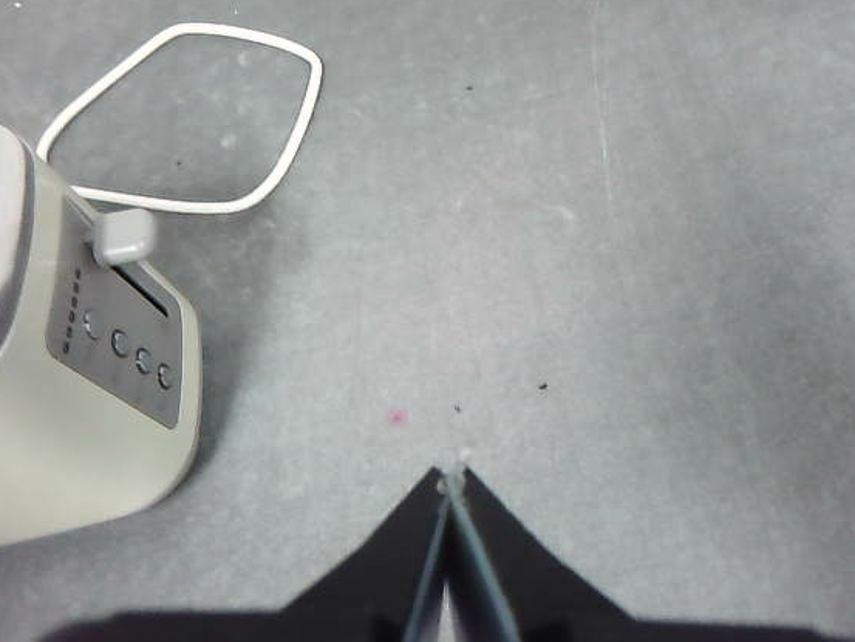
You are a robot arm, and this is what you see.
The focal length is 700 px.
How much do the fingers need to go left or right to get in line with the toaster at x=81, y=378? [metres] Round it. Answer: About 0.17 m left.
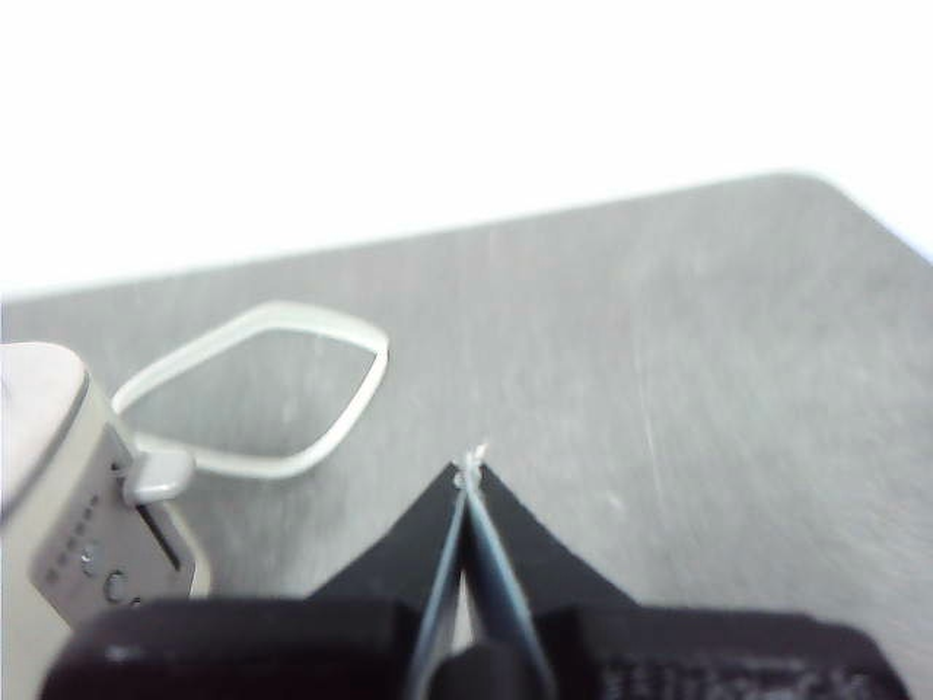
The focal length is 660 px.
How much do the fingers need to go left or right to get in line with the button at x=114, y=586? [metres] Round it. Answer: About 0.16 m left.
